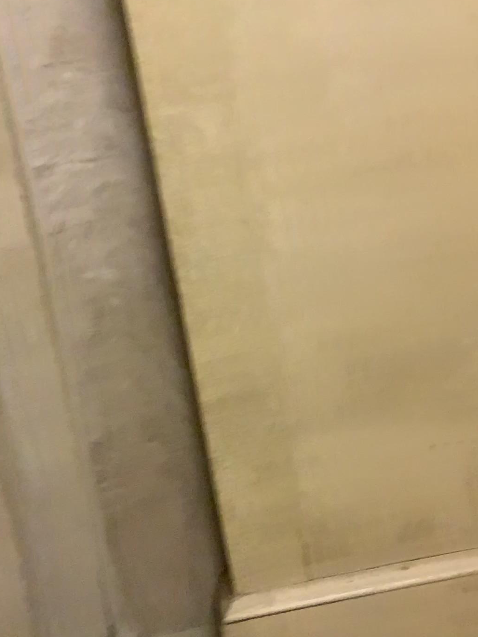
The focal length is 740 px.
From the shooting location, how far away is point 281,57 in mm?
2060

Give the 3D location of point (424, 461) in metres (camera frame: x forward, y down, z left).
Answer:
(2.20, 0.42, -0.55)

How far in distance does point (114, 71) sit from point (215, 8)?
39cm

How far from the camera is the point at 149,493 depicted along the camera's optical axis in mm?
2361

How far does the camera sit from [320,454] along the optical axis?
2166 mm

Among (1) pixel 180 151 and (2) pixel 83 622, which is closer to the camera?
(1) pixel 180 151

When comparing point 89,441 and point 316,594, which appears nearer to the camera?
point 316,594

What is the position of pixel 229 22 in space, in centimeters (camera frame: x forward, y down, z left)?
(204, -80, 3)

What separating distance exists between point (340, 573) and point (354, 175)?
1160 mm

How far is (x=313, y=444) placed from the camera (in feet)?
7.09

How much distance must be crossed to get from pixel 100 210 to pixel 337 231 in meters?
0.73

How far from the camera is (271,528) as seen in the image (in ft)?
7.09

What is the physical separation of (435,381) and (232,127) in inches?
36.8

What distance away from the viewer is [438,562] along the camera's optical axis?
2209 millimetres

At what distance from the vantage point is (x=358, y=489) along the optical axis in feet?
7.18

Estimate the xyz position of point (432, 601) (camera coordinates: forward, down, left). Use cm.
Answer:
(218, 83, -56)

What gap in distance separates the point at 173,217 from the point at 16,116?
61 centimetres

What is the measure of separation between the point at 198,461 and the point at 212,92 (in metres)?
1.08

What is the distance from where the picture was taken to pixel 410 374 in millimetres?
2175

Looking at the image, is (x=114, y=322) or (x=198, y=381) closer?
(x=198, y=381)

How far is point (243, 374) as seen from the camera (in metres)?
2.12
